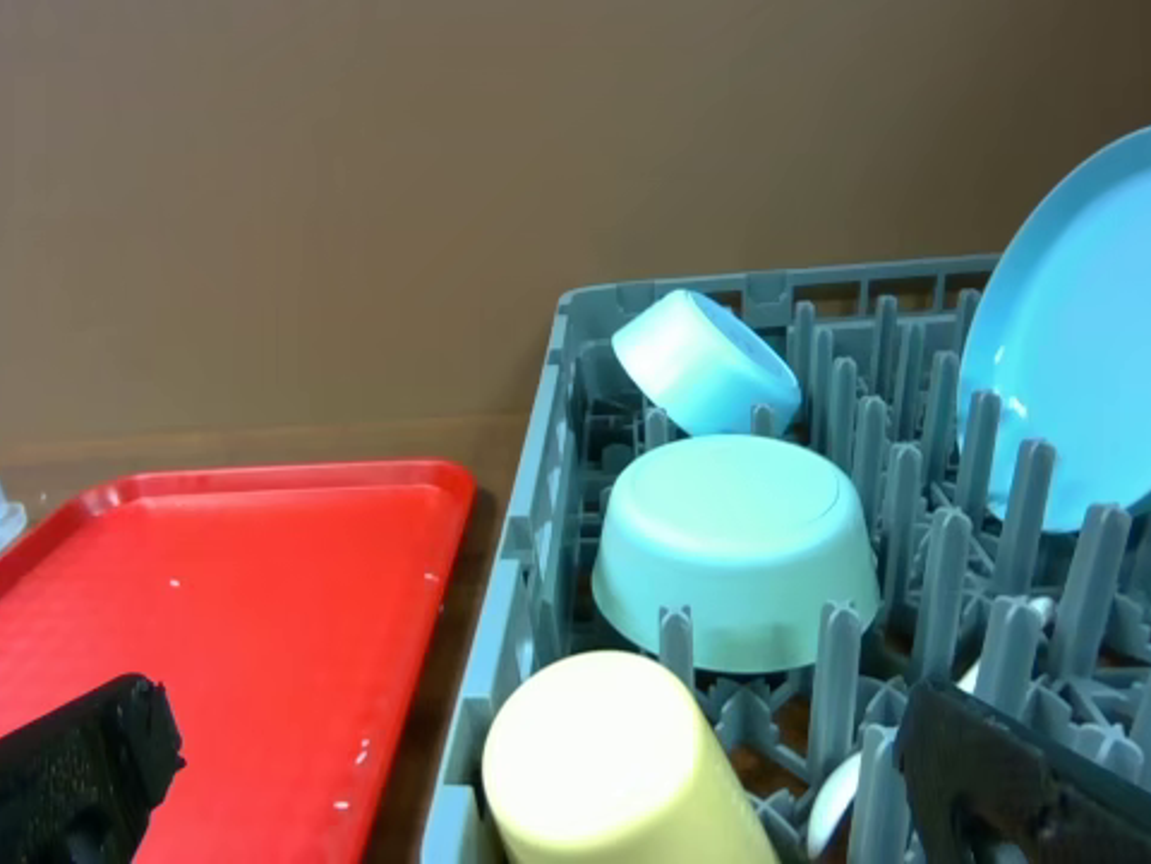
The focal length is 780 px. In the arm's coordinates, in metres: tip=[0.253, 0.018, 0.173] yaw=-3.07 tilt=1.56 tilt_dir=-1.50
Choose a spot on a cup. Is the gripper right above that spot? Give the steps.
Cup: pixel (610, 757)
Going straight down, the gripper lands: below the image
Offset right in the image ≈ 0.010 m
Offset up in the image ≈ 0.054 m
Image right, in the arm's axes = (cos(yaw), sin(yaw)) = (cos(-3.07), sin(-3.07)) = (-0.997, -0.072)
Image up, in the arm's axes = (-sin(yaw), cos(yaw)) = (0.072, -0.997)
Move = offset right · image right + offset up · image up = 0.010 · (-0.997, -0.072) + 0.054 · (0.072, -0.997) = (-0.006, -0.055) m
New position = tip + move = (0.253, 0.018) + (-0.006, -0.055) = (0.247, -0.037) m
Distance to move = √((-0.006)² + (-0.055)²) = 0.055 m
Lined up (within 0.02 m)? 0.055 ≥ 0.02, so no
